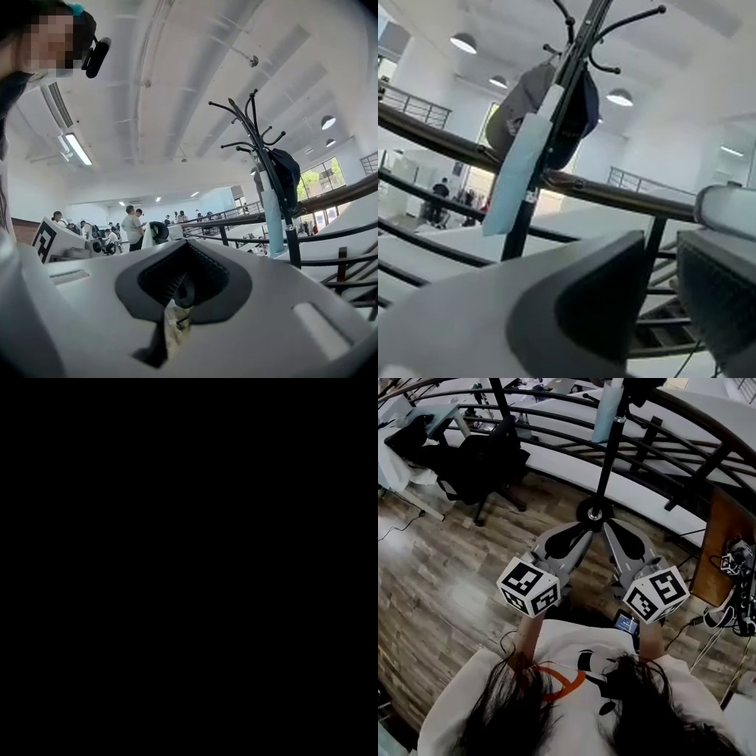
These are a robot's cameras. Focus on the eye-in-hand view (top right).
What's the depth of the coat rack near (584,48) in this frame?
0.54 m

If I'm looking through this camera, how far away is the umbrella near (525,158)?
0.51 m

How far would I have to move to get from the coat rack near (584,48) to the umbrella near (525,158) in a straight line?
0.31 m

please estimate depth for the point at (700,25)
2.64 m

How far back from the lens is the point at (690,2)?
2.30 m

